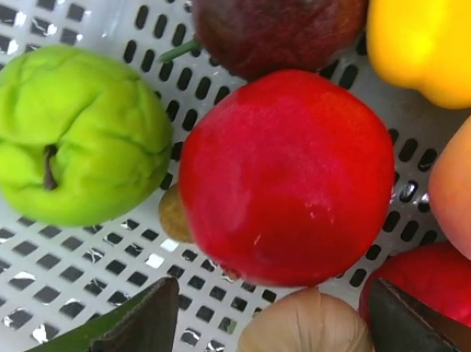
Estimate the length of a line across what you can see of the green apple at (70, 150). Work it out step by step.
Physical span ≈ 6.3 cm
Opposite edges: (56, 224), (90, 52)
Span in the image = √((90 − 56)² + (224 − 52)²) = 175 px
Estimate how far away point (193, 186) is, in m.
0.142
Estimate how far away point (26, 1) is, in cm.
15.5
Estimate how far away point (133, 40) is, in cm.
19.2
